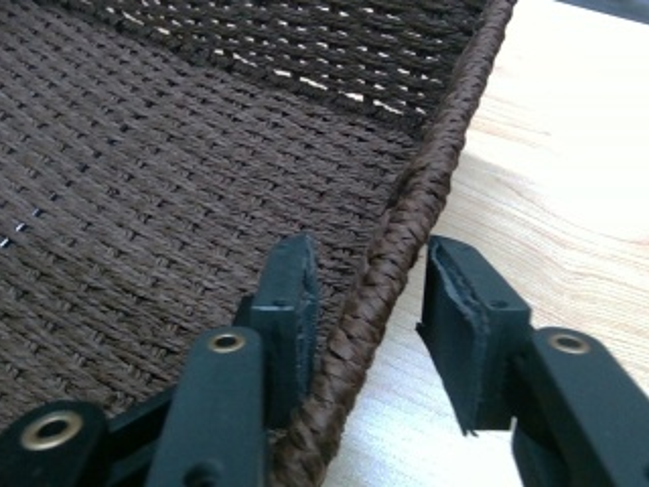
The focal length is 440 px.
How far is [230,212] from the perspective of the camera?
0.231 m

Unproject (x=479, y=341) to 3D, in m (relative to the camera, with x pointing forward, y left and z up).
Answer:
(0.076, -0.027, -0.017)

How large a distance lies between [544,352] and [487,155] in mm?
235

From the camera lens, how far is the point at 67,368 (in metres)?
0.172

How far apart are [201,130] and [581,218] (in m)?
0.228

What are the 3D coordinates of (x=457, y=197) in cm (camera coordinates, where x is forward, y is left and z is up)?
(26.0, -7.9, 2.7)

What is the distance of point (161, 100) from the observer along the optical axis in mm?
276

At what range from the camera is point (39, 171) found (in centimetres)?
23.8

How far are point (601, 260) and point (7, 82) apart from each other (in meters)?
0.366

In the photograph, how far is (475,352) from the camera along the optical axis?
0.077 m

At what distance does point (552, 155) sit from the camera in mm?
280

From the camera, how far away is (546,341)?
0.069 m

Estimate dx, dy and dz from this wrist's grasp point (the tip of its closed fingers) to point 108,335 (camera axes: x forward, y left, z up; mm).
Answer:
(68, 98, -29)

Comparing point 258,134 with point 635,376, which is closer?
point 635,376

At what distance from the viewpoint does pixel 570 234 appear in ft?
0.805

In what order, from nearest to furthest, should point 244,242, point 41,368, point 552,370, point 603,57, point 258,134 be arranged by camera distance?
point 552,370, point 41,368, point 244,242, point 258,134, point 603,57

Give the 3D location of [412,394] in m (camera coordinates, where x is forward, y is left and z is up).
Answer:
(0.198, -0.040, -0.068)

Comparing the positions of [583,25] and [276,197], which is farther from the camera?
[583,25]

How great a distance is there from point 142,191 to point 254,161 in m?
0.062

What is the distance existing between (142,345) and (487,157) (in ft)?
0.739

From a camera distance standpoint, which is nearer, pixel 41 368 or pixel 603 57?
pixel 41 368

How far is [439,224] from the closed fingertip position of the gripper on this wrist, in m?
0.150

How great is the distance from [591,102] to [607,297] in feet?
0.535

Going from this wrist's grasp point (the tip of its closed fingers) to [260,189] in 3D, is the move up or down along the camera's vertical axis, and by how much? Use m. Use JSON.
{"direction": "up", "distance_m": 0.038}

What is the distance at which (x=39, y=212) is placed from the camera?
221 mm

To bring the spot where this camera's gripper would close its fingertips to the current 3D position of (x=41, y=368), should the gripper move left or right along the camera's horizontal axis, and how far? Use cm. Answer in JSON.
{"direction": "left", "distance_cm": 12.1}

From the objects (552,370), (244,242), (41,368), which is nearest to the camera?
(552,370)
